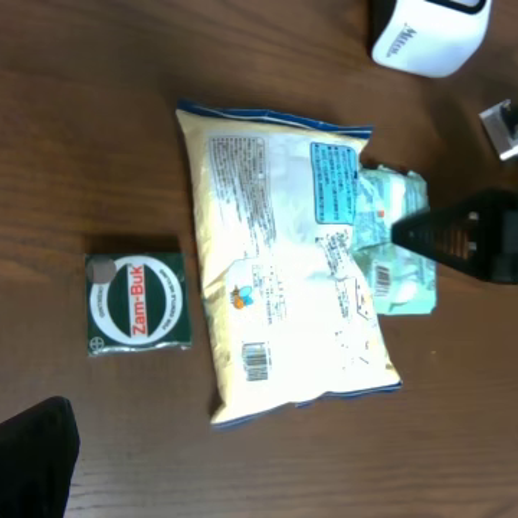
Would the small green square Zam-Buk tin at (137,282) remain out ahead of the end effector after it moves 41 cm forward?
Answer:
Nope.
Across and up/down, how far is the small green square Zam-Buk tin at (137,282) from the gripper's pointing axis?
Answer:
Left 10.0 cm, down 7.0 cm.
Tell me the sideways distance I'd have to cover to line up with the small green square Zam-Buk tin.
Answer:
Left 10.0 cm.
